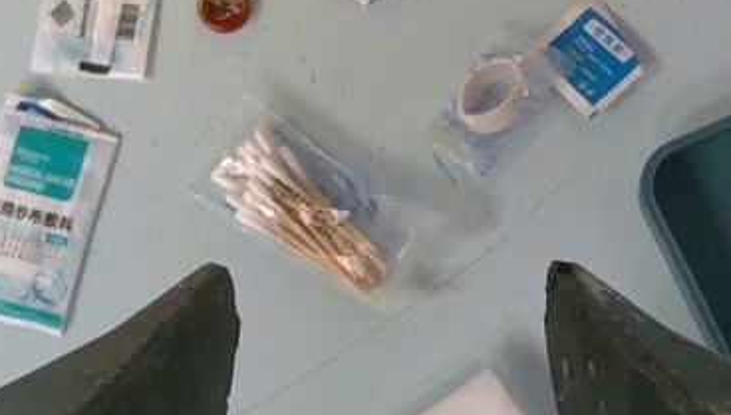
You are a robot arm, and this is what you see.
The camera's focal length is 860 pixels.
What depth does the camera see the small tape roll near column 491, row 94 at? Answer in a sentence. The photo places the small tape roll near column 491, row 94 at a depth of 41.6cm.
Which sits closer to the camera, the spot at column 120, row 294 or the spot at column 8, row 396, in this frame? Answer in a sentence. Of the spot at column 120, row 294 and the spot at column 8, row 396, the lower depth value goes to the spot at column 8, row 396.
I'd like to know the distance between the spot at column 392, row 239 and the tiny round brown tin near column 225, row 4. Answer in a sentence. distance from the spot at column 392, row 239 to the tiny round brown tin near column 225, row 4 is roughly 14.4cm
Is distance camera to the tiny round brown tin near column 225, row 4 smaller than 19cm? no
how far is it the small tape roll near column 491, row 94 to the spot at column 26, row 161
Answer in a sentence. The distance separating the small tape roll near column 491, row 94 and the spot at column 26, row 161 is roughly 23.1cm.
In the actual world, the spot at column 624, row 231 is how far from the spot at column 120, row 294? Answer in a sentence. The vector from the spot at column 624, row 231 to the spot at column 120, row 294 has a length of 24.4cm.
